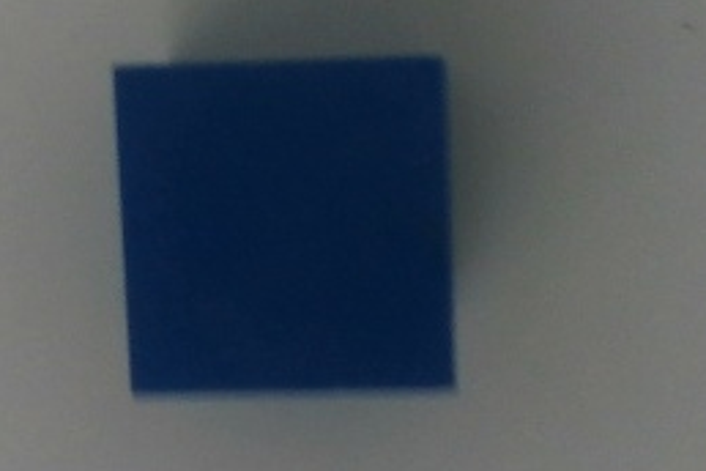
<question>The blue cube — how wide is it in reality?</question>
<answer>5.1 cm</answer>
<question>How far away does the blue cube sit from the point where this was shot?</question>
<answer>18.7 cm</answer>
